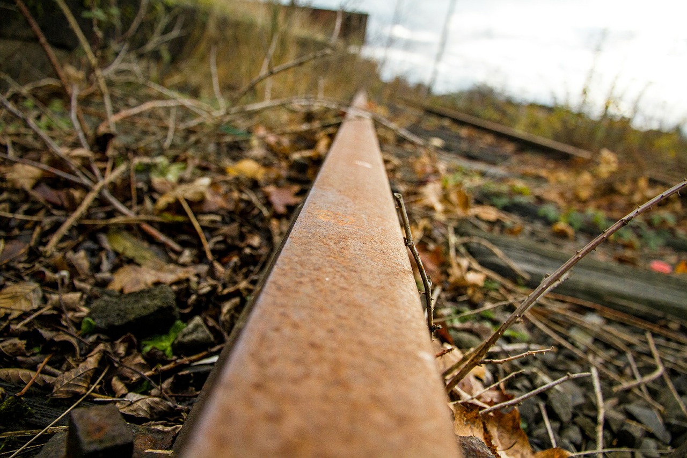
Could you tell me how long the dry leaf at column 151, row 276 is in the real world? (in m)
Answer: 0.098 m
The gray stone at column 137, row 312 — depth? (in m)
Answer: 0.369 m
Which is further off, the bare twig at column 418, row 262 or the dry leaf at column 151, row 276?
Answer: the dry leaf
